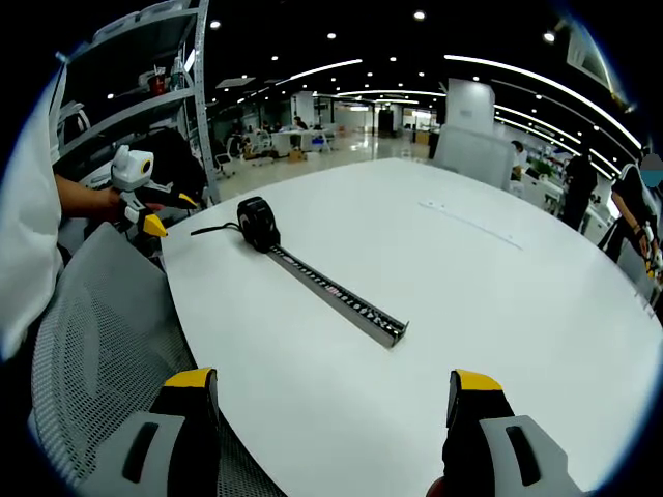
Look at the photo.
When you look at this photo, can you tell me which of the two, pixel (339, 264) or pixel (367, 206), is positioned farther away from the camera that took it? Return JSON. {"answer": "pixel (367, 206)"}
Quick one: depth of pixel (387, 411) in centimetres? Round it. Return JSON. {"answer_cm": 15}
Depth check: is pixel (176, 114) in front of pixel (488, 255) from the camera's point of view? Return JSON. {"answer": false}
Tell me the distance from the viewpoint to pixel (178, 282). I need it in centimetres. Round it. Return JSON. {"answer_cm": 31}
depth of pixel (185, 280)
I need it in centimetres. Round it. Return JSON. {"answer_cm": 32}
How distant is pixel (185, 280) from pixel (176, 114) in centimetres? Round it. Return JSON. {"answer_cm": 155}
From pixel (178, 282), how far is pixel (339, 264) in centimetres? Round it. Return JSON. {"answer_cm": 28}
